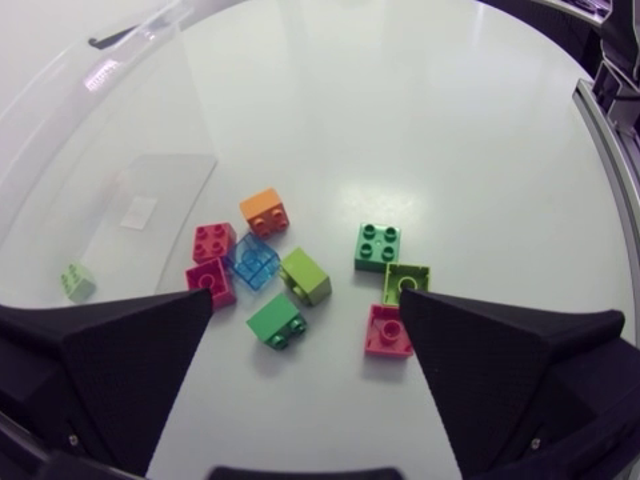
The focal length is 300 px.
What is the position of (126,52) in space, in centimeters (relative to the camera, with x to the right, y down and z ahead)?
(-11.9, -11.3, 13.0)

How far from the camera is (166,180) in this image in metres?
0.23

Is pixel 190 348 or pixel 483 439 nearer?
pixel 483 439

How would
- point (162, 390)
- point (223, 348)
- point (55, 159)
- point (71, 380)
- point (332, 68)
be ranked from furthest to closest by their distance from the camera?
1. point (332, 68)
2. point (223, 348)
3. point (55, 159)
4. point (162, 390)
5. point (71, 380)

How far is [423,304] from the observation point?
91 millimetres

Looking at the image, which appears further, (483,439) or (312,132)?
(312,132)

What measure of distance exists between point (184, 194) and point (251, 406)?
0.645 feet

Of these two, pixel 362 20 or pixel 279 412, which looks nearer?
pixel 279 412

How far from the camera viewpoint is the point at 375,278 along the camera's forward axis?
0.748 feet

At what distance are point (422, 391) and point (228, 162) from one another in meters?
0.28

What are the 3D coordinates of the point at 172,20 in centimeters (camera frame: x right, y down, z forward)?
(-10.7, -15.9, 15.9)

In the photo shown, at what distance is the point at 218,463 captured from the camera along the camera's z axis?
16.8 centimetres

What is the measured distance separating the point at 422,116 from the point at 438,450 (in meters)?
0.32

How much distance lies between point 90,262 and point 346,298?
0.18 m

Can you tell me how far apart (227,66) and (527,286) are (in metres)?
0.51

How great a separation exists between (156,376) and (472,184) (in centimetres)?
28.3

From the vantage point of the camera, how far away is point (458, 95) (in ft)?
1.07

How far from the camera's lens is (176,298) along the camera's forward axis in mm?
79

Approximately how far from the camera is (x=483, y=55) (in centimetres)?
37.8

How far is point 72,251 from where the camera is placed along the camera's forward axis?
139 mm

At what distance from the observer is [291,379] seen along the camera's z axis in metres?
0.20

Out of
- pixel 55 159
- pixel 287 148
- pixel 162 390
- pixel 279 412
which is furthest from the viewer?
pixel 287 148

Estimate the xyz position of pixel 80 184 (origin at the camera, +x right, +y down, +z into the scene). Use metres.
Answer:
(-0.144, -0.031, 0.138)
